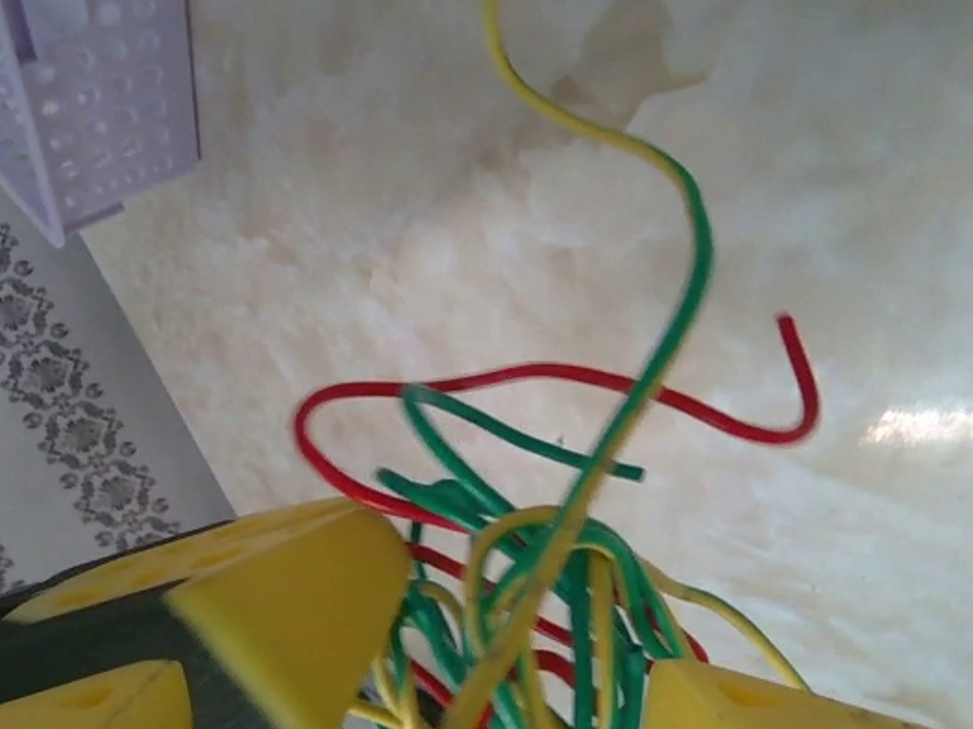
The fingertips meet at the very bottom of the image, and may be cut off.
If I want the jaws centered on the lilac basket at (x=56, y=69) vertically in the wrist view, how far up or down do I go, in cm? up 7.3
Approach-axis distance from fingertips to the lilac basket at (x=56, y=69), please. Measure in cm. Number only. 23.7
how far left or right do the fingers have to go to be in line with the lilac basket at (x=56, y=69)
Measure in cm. left 13.5
